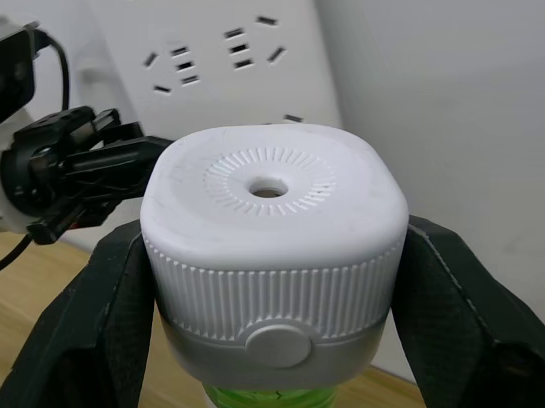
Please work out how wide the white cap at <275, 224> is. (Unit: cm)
That'd be about 4.8 centimeters.
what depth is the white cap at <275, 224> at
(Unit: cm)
I'd estimate 7.3 centimeters.
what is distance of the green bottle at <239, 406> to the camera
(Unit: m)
0.095 meters.
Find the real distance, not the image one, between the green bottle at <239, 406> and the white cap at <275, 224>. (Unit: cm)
Roughly 5.2 centimeters in a straight line.
